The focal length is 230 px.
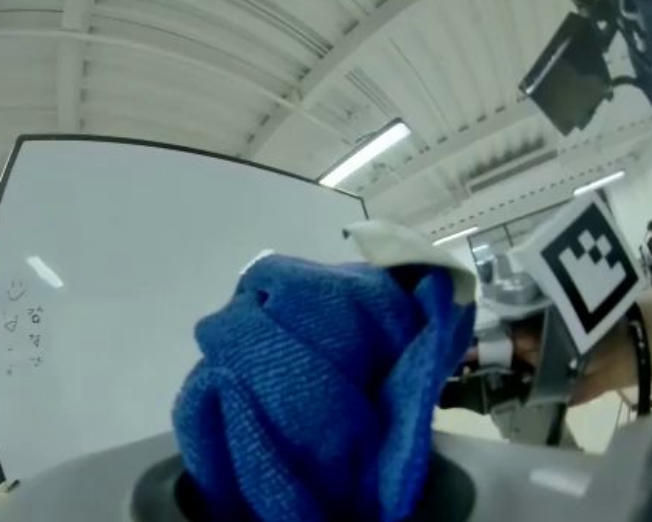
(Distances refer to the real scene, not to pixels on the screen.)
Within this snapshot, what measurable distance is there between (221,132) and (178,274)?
1825mm

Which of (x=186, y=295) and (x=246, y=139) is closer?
(x=186, y=295)

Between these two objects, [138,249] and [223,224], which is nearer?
[138,249]

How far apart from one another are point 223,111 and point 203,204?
61.96 inches

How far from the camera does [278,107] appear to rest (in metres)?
1.719

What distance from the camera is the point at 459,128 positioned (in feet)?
7.240

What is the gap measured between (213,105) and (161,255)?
1.677 meters

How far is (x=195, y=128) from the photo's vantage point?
5.347 feet

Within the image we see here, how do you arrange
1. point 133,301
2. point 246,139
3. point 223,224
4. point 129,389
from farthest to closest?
point 246,139
point 223,224
point 133,301
point 129,389

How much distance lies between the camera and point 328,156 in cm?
226.1

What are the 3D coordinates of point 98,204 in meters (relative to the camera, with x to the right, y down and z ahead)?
(-0.434, -0.131, 0.335)

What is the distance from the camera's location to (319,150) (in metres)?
2.152

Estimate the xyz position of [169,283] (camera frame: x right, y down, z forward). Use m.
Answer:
(-0.310, 0.036, 0.401)

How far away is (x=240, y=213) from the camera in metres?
0.557

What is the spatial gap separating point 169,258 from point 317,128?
1877 mm

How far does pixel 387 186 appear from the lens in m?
2.882

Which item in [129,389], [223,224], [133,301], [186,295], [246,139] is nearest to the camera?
[129,389]

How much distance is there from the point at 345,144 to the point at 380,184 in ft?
2.978

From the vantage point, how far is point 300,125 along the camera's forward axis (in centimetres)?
183.8

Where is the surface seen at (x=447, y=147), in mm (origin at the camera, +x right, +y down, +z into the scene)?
(1340, -1273, 2428)

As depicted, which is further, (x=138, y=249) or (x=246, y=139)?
(x=246, y=139)

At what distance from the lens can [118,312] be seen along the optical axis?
0.314 meters

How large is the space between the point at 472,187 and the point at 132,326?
13.048 ft
